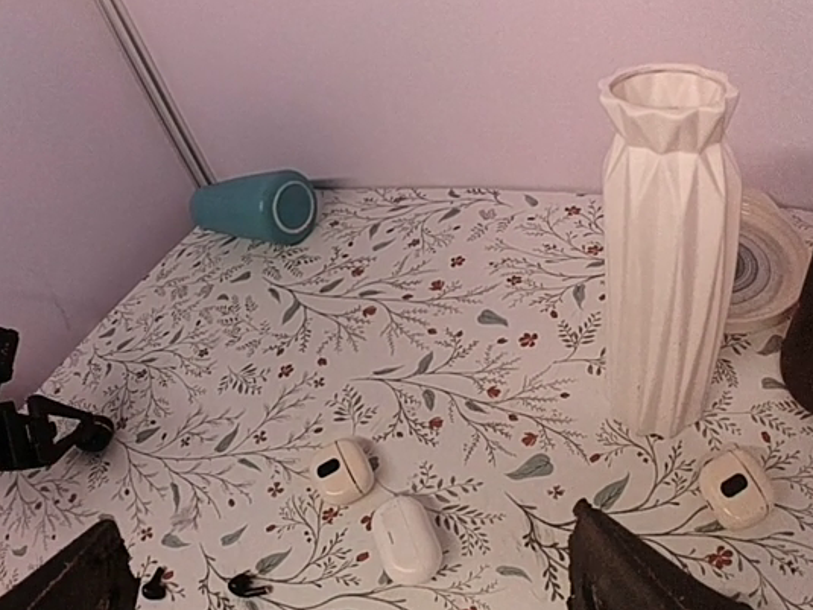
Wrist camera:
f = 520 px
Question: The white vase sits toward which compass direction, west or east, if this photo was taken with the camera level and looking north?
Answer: east

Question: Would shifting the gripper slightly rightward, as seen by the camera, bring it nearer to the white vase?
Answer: yes

